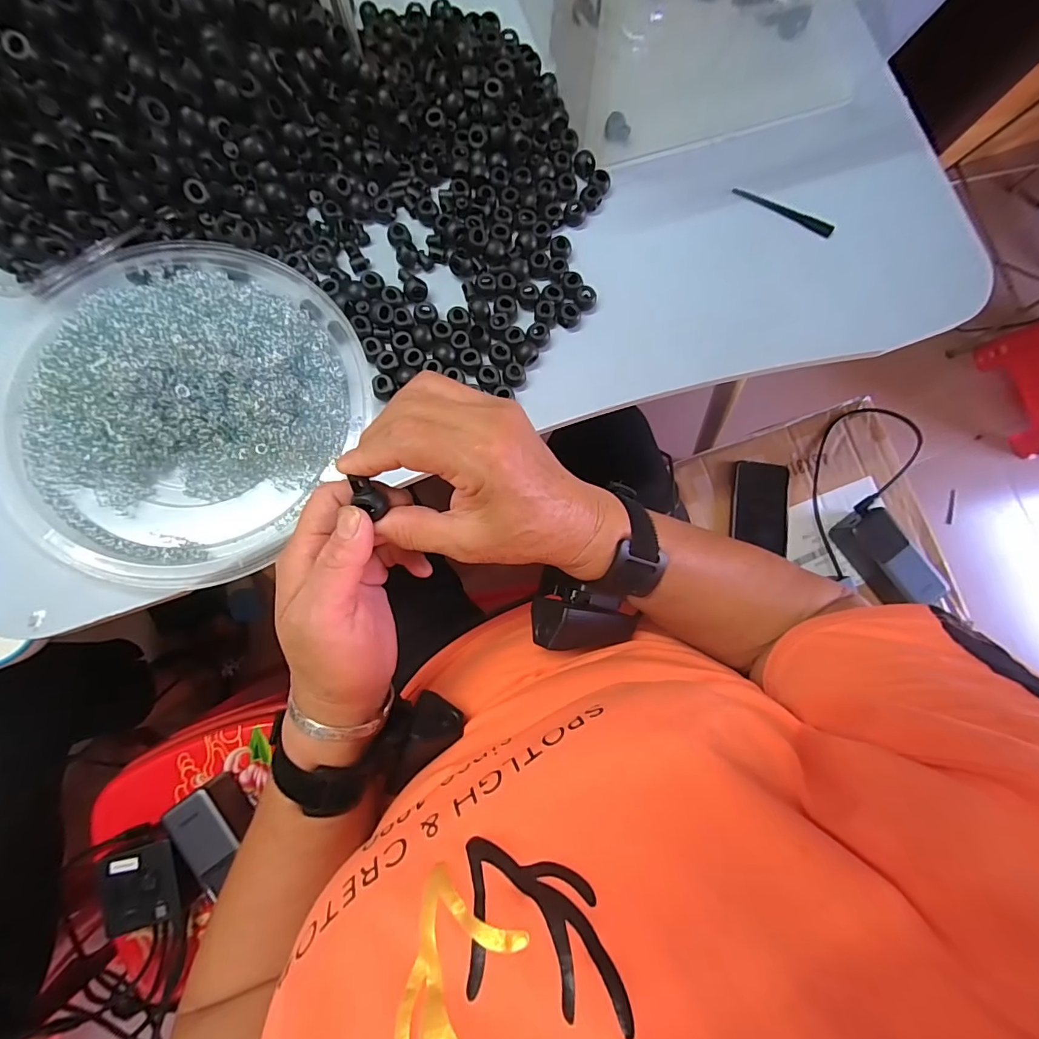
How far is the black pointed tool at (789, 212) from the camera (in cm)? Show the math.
Edges: (733, 188), (831, 236)
True size across the line of sight ~ 9.1 cm
Size in the image = sqrt((831 - 733)**2 + (236 - 188)**2) = 109 px
Focal length ~ 470 px
Distance = focal length * true size / size in the image = 470 * 9.1 / 109 = 39.2 cm
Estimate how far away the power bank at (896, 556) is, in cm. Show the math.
Edges: (857, 508), (939, 606)
True size across the line of sight ~ 16.0 cm
Size in the image = sqrt((939 - 857)**2 + (606 - 508)**2) = 128 px
Distance = focal length * true size / size in the image = 470 * 16.0 / 128 = 58.8 cm
